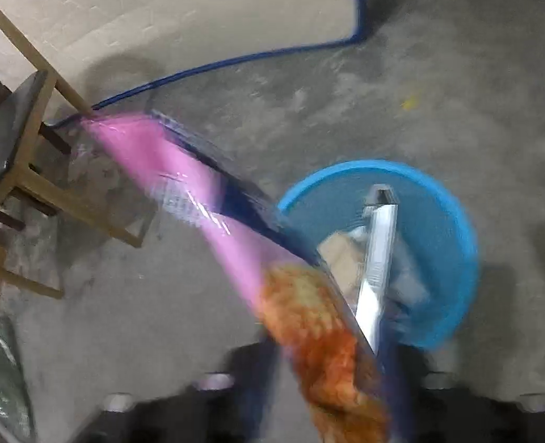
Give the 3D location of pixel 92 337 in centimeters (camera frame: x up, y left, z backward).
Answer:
(-28.5, 48.4, -71.5)

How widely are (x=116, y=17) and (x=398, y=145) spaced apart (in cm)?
88.5

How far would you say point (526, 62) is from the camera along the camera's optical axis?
60.8cm

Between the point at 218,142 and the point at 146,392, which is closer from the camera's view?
the point at 146,392

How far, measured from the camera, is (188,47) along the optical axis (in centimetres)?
86.5

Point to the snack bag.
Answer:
(273, 266)

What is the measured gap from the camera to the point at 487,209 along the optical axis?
516 millimetres

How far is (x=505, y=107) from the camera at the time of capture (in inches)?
22.87

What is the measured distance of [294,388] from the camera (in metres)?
0.518

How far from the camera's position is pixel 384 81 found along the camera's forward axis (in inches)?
28.01

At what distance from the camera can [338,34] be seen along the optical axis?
2.576ft

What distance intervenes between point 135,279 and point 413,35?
0.982 m

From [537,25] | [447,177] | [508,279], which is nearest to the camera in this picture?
[508,279]

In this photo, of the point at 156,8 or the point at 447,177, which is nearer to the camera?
the point at 447,177

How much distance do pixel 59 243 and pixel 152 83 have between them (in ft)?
2.013

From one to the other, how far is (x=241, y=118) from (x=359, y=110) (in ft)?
0.975

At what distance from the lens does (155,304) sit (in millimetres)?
680

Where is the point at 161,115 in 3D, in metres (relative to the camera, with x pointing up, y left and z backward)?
(0.327, 0.353, -0.930)

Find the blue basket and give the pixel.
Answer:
[452, 245]
